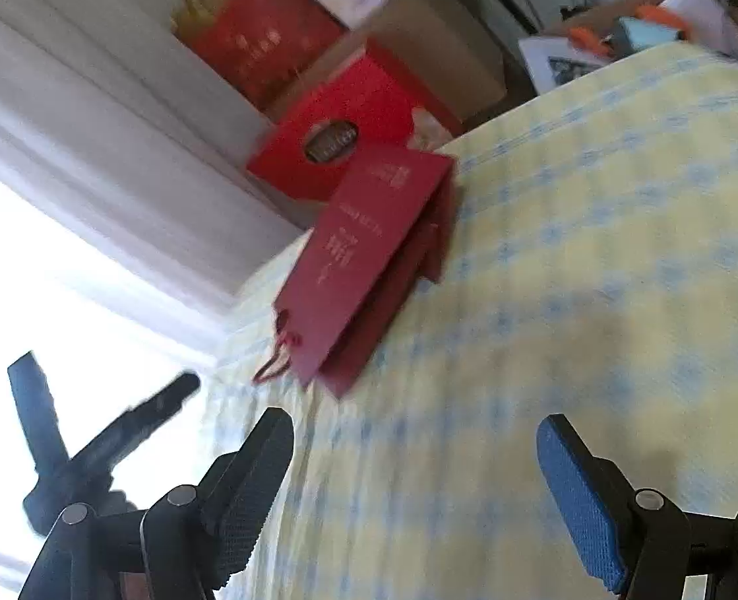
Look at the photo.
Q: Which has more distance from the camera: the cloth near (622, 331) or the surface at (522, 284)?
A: The surface at (522, 284) sits farther back.
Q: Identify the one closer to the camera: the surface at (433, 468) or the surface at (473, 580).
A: The surface at (473, 580) sits closer.
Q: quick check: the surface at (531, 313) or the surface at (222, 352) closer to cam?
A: The surface at (531, 313), by the look of it.
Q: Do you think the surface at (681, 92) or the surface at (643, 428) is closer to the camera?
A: That would be the surface at (643, 428).
